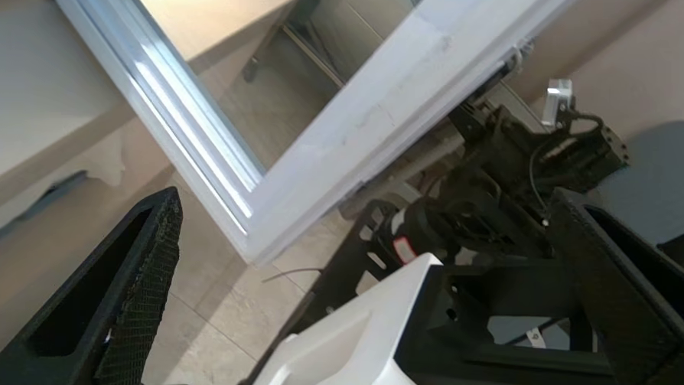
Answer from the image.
Input: If I'm looking through this camera, how far away is the spot at pixel column 301, row 271 (m)? A rough figure will do. Number only.
Output: 1.87
Input: What is the distance between the camera and the spot at pixel column 5, row 105 (m)? A rough figure will do. Number only.
Output: 0.46
Input: Checking: how far is the spot at pixel column 278, row 308 from my camera right now (m)? A rough figure will do. Number only.
Output: 1.72
Input: Pick the nearer of the spot at pixel column 285, row 295 and the spot at pixel column 135, row 154.
Output: spot at pixel column 135, row 154
Input: I'd like the distance from the camera to the spot at pixel column 40, row 119. Use m. A rough figure will do. Number only.
Output: 0.47
Input: In this picture, how far from the camera is the spot at pixel column 229, row 140 (m)? A rough figure will do. Number only.
Output: 0.52
Input: Kindly provide the distance between the spot at pixel column 5, row 105 and the spot at pixel column 135, row 154. Use m. A rough figure will do. Number only.
Output: 0.70
